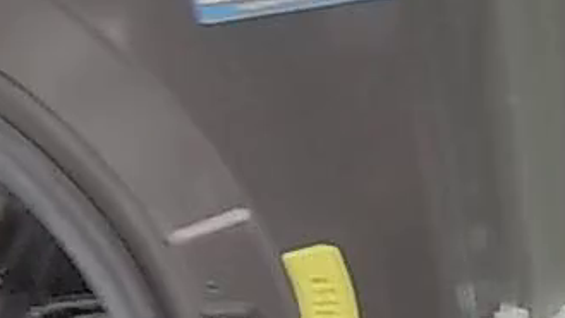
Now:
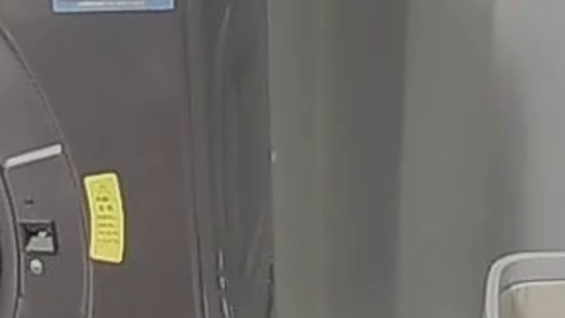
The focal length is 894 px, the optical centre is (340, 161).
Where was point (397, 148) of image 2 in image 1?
out of view
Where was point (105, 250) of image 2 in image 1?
out of view
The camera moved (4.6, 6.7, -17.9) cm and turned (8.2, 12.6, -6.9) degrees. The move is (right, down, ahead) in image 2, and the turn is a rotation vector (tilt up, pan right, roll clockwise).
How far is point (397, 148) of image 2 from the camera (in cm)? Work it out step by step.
Match in image 1: out of view, so can't triangulate
Depth ≈ 105.7 cm
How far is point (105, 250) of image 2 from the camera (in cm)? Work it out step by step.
Match in image 1: out of view, so can't triangulate
Depth ≈ 52.1 cm
